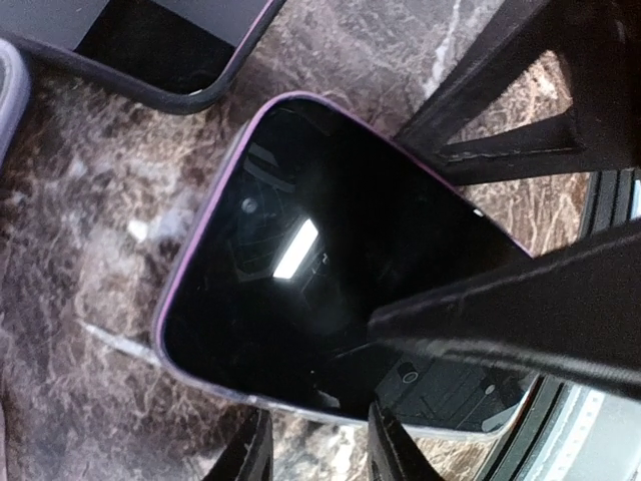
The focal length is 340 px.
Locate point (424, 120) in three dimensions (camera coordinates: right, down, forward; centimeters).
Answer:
(2.8, -3.0, 8.0)

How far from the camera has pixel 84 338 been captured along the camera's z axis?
0.256 ft

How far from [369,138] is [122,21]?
2.83 inches

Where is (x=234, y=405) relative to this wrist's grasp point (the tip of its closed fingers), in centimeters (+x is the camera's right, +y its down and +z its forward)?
(-2.5, -0.5, 0.1)

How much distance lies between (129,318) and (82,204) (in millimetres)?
33

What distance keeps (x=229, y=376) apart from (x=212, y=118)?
0.219 ft

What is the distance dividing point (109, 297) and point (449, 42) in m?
0.145

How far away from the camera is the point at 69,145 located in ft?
0.244

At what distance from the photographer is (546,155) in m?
0.081

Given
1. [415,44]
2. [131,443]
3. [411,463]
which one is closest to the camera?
[411,463]

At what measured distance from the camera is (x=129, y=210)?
0.081 m

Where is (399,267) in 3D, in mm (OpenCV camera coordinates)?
(23, 7, 90)

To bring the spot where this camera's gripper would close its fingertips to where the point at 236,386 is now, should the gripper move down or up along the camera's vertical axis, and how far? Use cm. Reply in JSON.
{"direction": "up", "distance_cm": 1.9}

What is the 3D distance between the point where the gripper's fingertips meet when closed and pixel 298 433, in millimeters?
13

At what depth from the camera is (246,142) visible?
0.073m

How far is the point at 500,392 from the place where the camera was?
11.3cm

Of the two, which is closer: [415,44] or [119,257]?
[119,257]

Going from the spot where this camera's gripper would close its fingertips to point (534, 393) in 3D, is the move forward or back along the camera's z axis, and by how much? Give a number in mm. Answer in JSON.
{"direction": "forward", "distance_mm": 50}

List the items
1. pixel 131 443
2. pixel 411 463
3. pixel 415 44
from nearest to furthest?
pixel 411 463
pixel 131 443
pixel 415 44

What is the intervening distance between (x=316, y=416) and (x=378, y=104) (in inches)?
3.76

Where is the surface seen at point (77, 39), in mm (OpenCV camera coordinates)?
(-60, -52, 63)

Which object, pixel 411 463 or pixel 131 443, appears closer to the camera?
pixel 411 463

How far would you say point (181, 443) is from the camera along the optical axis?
8.8 cm

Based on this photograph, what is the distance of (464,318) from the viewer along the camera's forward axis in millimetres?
51

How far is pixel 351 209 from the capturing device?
8.3 cm

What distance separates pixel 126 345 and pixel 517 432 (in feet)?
0.602
